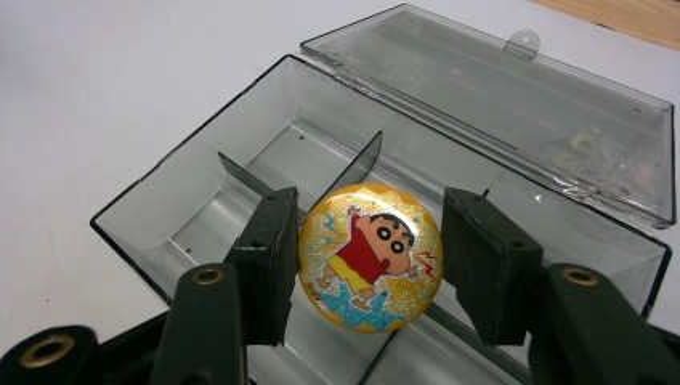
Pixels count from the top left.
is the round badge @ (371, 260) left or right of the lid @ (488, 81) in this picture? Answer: left
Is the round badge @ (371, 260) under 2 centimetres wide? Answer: no
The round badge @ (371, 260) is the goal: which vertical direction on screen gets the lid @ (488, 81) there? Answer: down
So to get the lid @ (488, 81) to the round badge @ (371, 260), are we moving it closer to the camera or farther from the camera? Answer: closer
